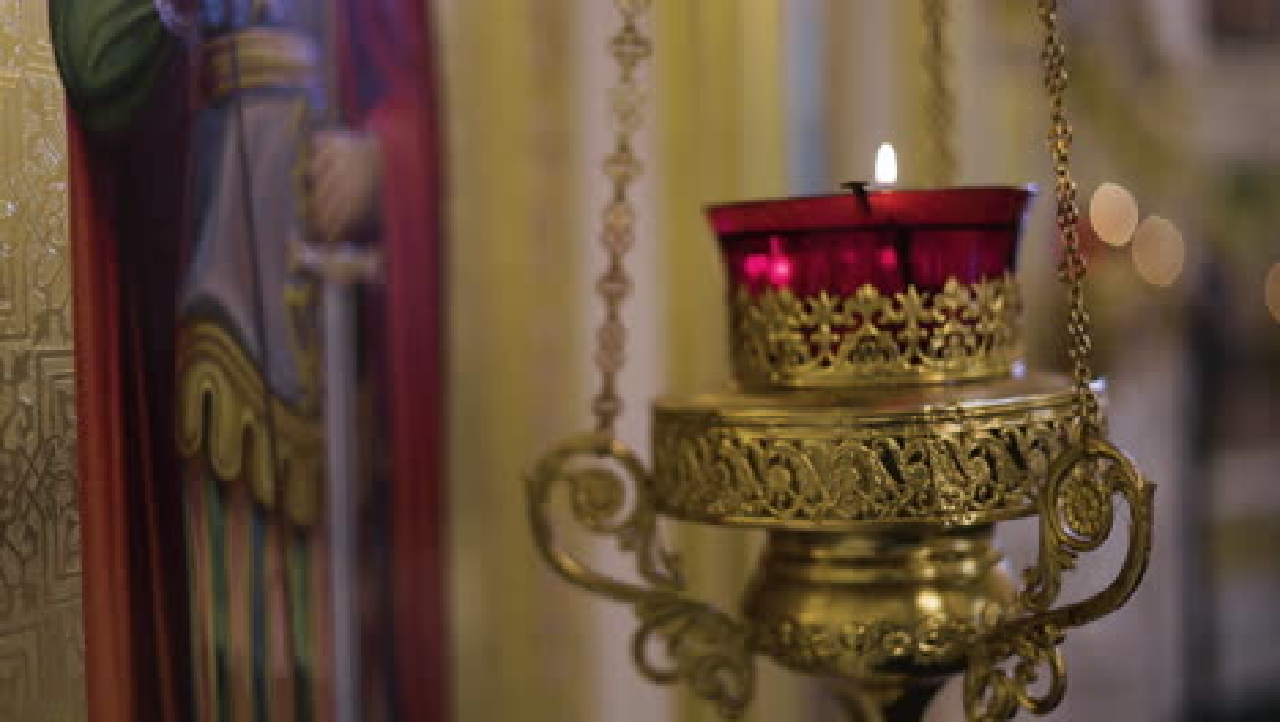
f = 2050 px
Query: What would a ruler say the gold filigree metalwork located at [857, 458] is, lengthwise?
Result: Approximately 9.3 cm
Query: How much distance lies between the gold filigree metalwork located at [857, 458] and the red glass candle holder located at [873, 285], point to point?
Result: Approximately 4.5 cm
